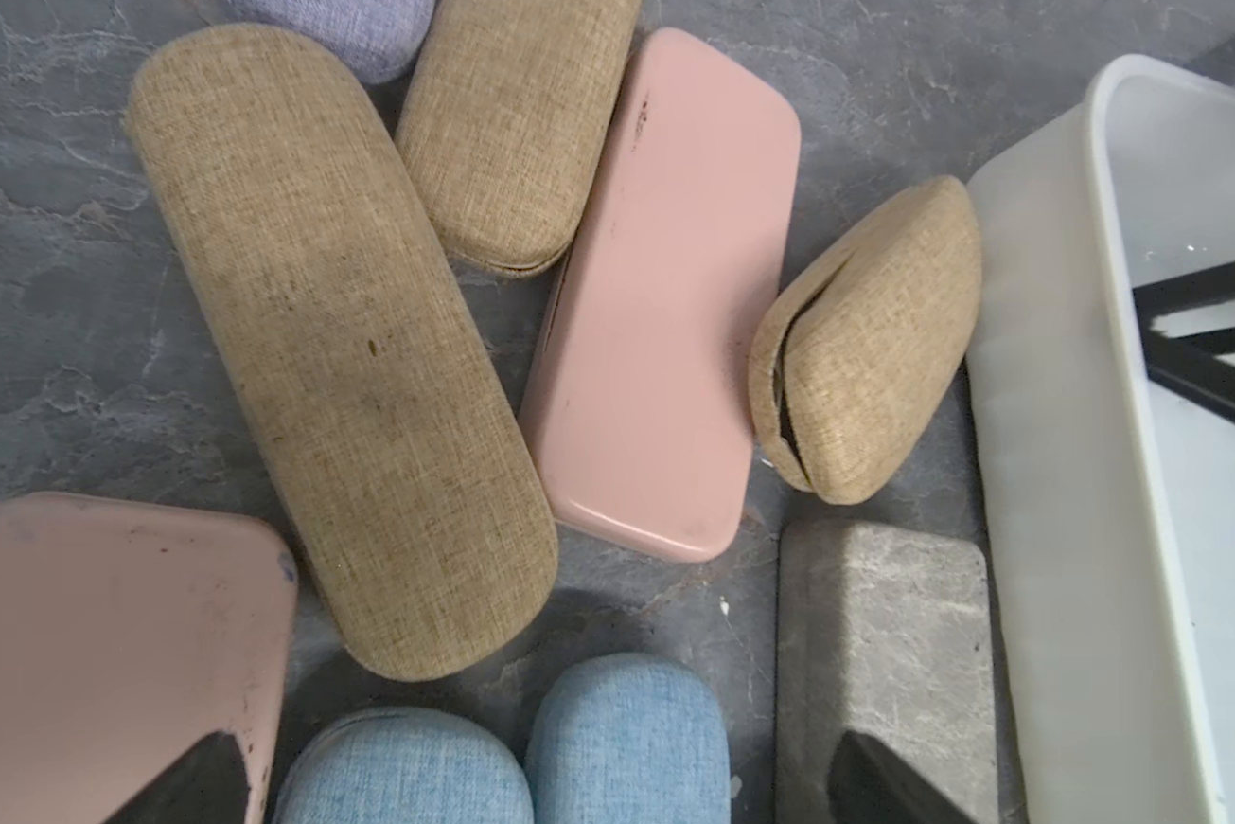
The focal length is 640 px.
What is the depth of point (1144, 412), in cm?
20.9
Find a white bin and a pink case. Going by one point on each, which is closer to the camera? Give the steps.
White bin: pixel (1225, 596), depth ≈ 32.9 cm
Pink case: pixel (638, 430), depth ≈ 18.4 cm
Depths: 18.4 < 32.9
Closer: pink case
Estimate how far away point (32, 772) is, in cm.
12.2
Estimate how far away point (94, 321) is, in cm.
16.5
